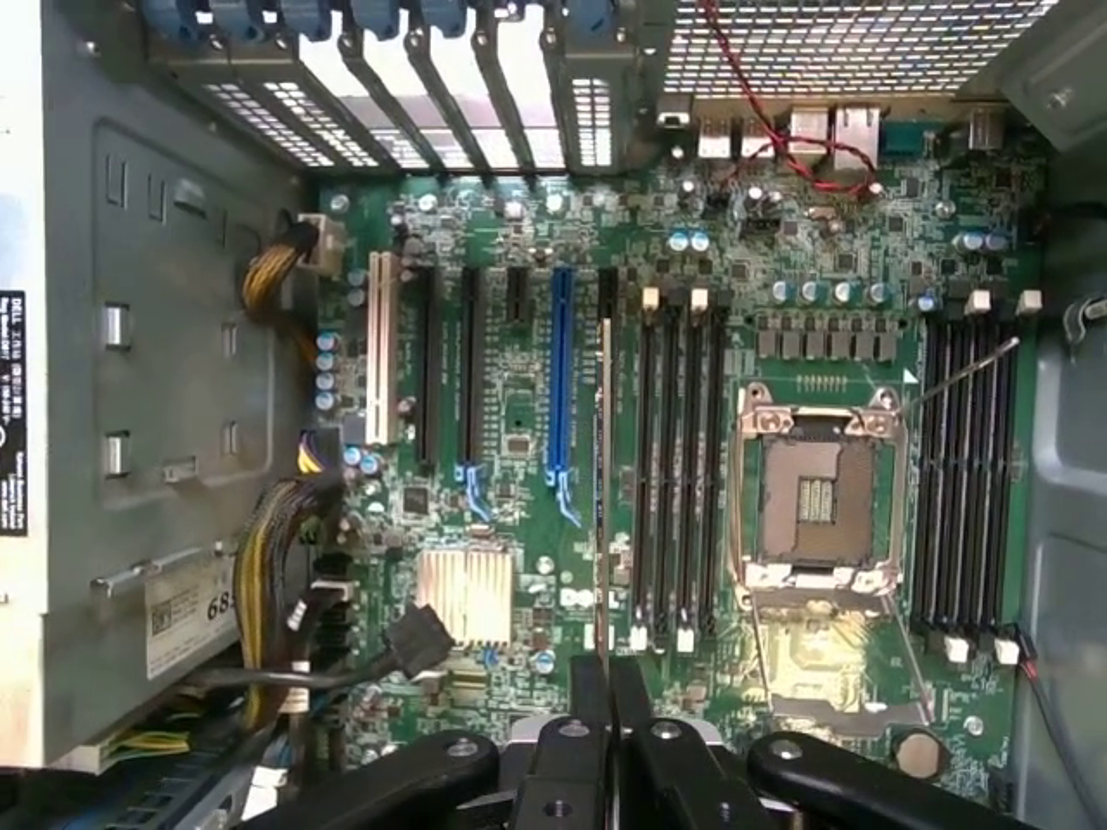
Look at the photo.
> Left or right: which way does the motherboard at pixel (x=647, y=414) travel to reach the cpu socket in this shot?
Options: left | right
right
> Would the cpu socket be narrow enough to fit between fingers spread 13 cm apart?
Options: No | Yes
Yes
